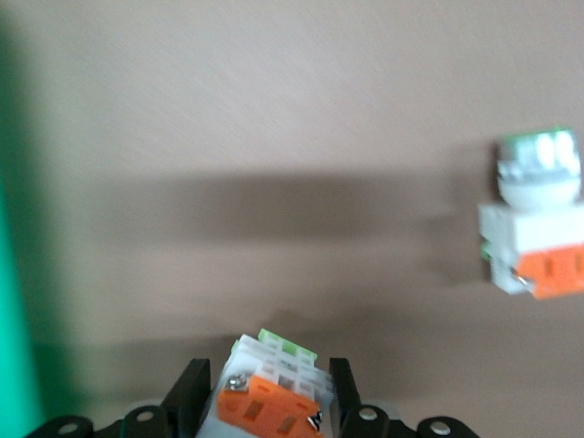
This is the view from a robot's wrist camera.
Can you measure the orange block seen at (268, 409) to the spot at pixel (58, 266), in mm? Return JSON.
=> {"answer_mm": 112}
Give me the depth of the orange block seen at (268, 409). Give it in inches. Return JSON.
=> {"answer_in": 4.8}
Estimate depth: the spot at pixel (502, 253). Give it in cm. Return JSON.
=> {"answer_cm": 16.0}
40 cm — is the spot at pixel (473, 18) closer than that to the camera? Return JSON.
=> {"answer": true}
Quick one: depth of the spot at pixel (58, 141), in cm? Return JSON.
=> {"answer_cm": 16.0}
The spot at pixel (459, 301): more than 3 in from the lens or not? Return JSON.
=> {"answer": true}
